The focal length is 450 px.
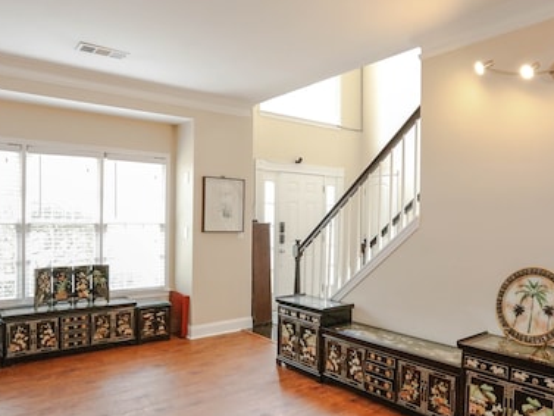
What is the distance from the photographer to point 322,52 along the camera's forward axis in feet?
12.5

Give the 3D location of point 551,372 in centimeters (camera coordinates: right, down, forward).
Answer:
(149, 89, 239)

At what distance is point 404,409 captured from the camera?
3170mm

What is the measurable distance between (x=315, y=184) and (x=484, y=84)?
13.0 ft

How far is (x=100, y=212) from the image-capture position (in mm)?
5126

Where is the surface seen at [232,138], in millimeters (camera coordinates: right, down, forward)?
(-536, -843, 5519)

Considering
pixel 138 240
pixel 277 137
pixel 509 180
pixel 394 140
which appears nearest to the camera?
pixel 509 180

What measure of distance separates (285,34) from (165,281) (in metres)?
3.44

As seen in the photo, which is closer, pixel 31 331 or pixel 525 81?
pixel 525 81

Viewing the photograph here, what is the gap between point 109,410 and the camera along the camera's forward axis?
3286mm

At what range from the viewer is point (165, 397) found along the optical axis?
139 inches

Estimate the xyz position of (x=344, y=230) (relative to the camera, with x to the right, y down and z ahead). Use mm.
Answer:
(650, 213, 4272)

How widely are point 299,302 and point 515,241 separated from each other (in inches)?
76.9

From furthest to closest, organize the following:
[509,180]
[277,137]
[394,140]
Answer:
[277,137] → [394,140] → [509,180]

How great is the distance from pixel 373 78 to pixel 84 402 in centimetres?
606

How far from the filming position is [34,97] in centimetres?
434

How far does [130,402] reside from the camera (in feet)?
11.3

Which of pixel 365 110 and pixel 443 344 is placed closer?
pixel 443 344

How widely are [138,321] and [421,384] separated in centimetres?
317

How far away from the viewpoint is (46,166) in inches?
189

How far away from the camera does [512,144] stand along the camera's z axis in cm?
299

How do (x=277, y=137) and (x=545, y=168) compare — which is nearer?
(x=545, y=168)

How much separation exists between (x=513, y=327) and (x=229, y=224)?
3429 millimetres
